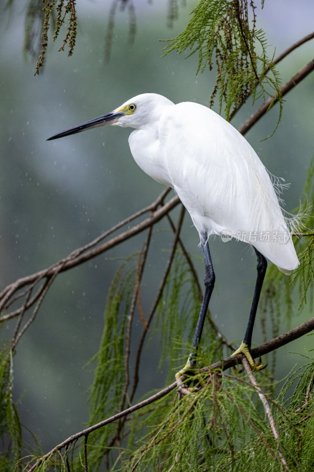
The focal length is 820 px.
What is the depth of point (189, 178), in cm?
85.1
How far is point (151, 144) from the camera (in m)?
0.900
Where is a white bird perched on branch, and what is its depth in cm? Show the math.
Location: (207, 185)
Edge pixels: (146, 93), (259, 367)
Apparent size = √((259 - 146)² + (367 - 93)²) = 296 px
Physical size ≈ 30.6 cm
Distance = focal length × physical size / apparent size = 820 × 30.6 / 296 = 84.8 cm
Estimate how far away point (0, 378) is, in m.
1.058
